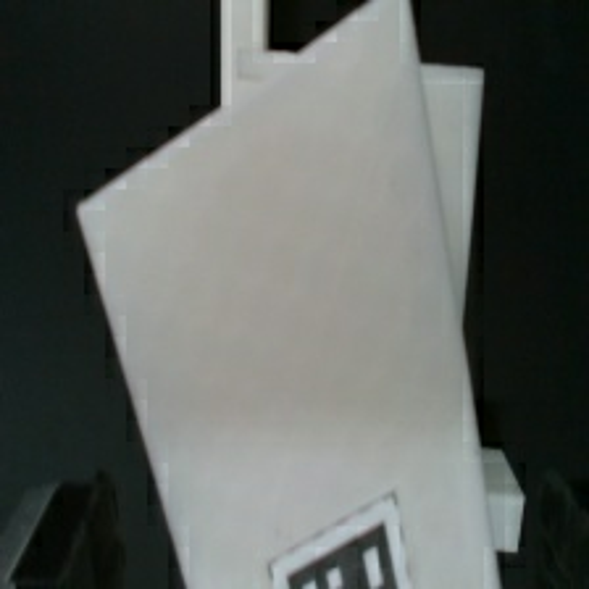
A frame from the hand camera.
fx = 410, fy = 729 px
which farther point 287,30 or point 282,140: point 287,30
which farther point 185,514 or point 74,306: point 74,306
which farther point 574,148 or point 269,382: point 574,148
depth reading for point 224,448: 7.6 cm
